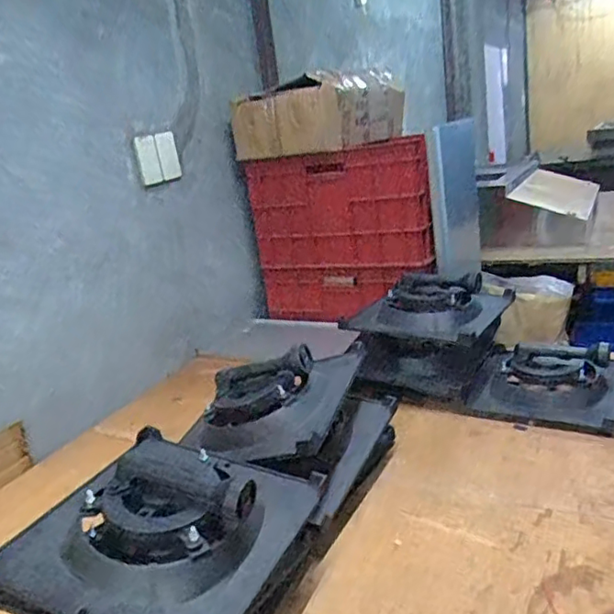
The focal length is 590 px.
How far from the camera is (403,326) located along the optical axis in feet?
3.97

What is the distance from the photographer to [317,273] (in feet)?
5.74

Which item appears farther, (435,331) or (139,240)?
(139,240)

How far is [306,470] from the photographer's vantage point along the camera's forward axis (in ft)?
2.59

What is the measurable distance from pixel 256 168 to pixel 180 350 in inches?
22.49

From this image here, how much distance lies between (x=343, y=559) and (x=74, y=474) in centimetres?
55.5

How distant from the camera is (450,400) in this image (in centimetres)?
121.9

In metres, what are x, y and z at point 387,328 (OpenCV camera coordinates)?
(0.166, 0.043, 1.201)

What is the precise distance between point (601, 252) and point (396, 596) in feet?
6.44

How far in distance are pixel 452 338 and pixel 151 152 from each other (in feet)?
2.83

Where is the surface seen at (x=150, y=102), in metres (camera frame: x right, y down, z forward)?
(-0.384, -0.503, 1.439)

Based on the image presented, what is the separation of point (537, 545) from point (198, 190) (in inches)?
48.65

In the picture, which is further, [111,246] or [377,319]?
[111,246]

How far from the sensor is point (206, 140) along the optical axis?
1622 mm

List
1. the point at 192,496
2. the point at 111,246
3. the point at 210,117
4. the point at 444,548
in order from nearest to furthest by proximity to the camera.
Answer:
the point at 192,496, the point at 444,548, the point at 111,246, the point at 210,117

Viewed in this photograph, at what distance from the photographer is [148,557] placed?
614 mm

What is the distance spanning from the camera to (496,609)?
706 millimetres

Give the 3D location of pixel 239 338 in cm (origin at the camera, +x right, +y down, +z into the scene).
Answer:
(-20.0, 9.2, 172.1)

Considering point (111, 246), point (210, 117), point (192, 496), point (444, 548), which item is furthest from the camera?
point (210, 117)

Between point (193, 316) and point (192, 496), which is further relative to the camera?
point (193, 316)

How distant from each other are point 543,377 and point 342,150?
77.1 cm

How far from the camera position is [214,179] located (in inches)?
66.32

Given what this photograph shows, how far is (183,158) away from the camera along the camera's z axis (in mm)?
1575
